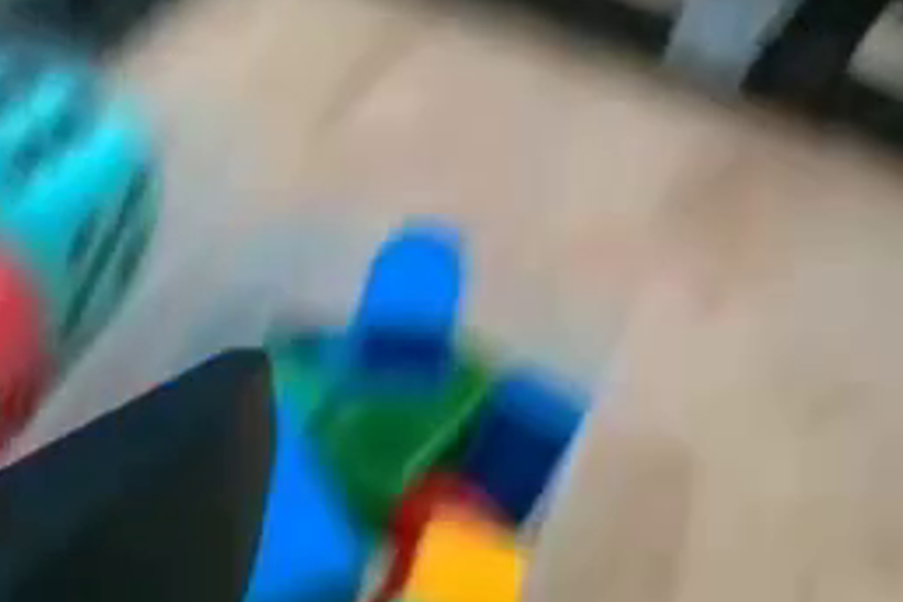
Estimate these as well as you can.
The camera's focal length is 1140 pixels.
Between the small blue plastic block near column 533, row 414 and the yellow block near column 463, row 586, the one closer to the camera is the yellow block.
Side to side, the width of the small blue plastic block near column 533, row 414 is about 0.030 meters.
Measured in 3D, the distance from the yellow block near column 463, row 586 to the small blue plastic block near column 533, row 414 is 0.072 meters.
